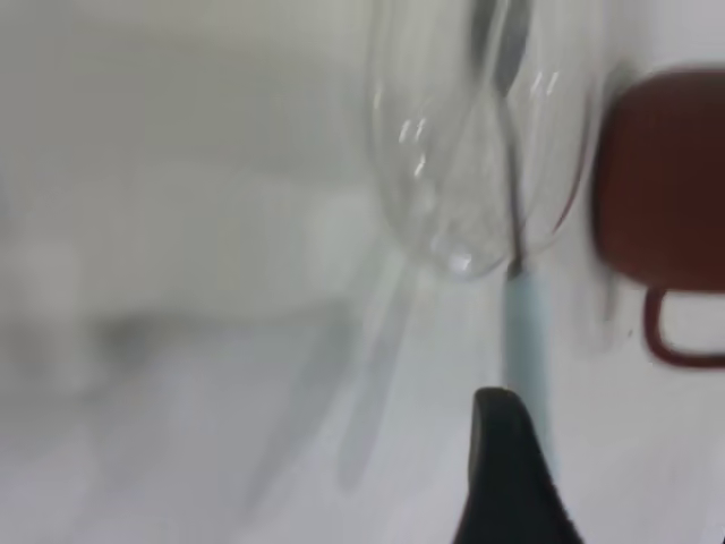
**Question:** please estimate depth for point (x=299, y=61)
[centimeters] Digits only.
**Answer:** 14.4

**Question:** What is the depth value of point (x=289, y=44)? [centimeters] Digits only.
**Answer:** 14.1

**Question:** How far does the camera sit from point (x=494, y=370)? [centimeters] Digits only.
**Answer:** 24.1

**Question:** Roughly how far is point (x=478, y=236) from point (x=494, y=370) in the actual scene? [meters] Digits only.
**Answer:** 0.051

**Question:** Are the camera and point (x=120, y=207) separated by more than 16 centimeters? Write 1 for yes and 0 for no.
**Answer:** 0

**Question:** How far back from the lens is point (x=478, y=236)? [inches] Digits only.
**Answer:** 8.6

